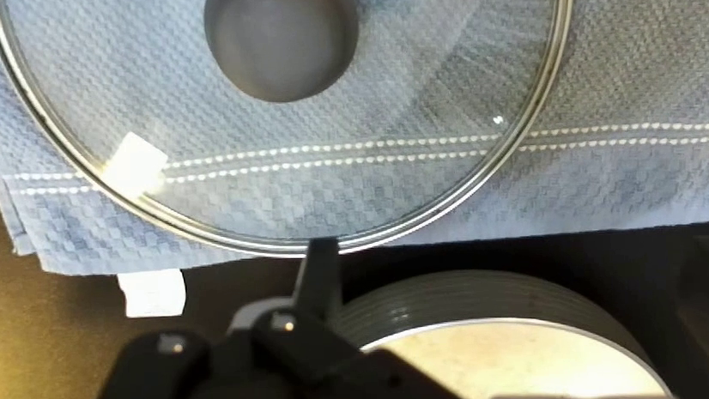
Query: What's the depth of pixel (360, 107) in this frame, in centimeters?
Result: about 32.2 centimeters
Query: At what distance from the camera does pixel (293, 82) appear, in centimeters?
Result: about 25.6 centimeters
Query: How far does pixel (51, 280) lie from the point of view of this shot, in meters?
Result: about 0.376 meters
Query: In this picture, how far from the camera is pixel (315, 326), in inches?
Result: about 4.5 inches
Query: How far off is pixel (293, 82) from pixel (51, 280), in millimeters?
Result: about 214 millimeters
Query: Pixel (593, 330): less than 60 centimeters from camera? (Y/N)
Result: Y
